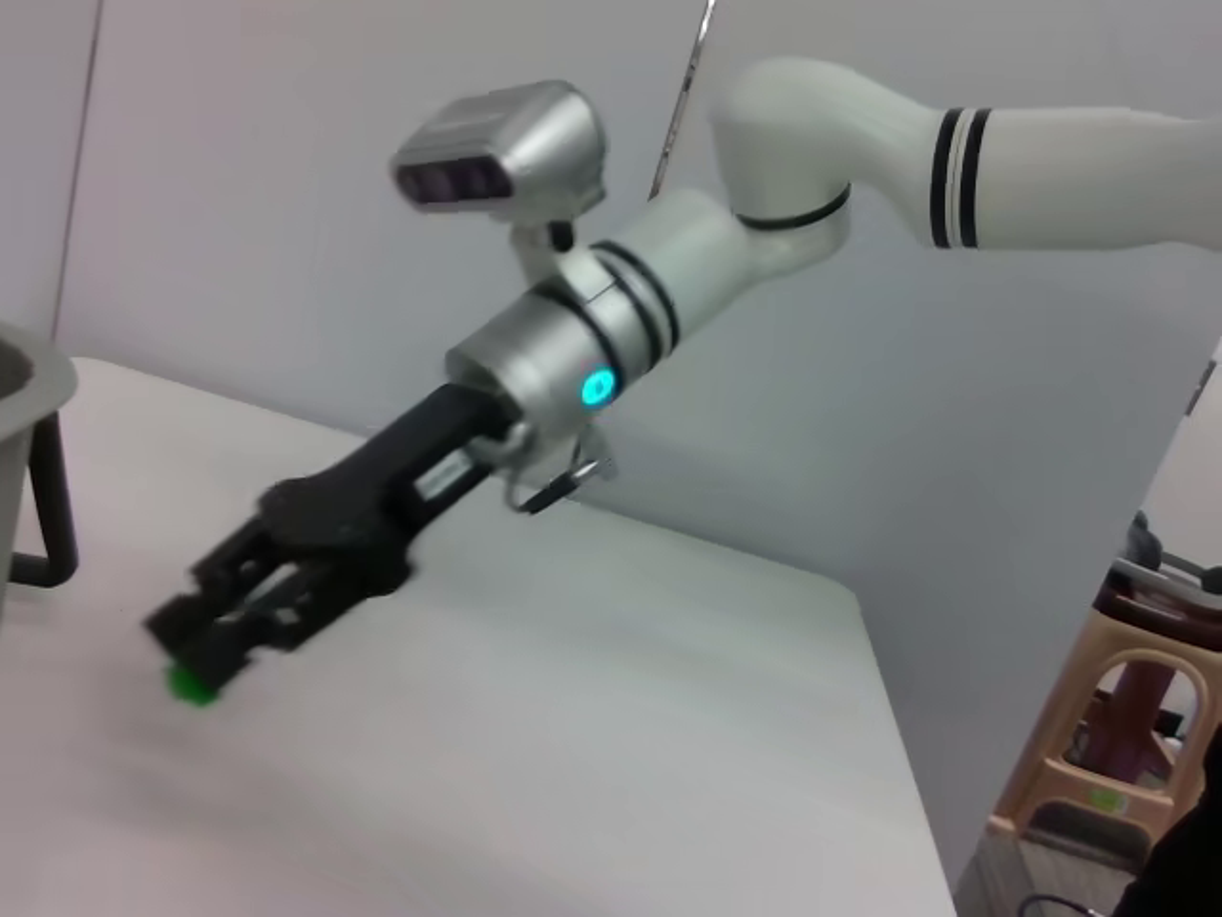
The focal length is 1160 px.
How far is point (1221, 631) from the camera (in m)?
1.800
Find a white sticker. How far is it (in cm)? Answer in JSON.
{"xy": [440, 478], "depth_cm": 41.4}
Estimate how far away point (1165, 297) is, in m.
0.772
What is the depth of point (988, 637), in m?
0.850
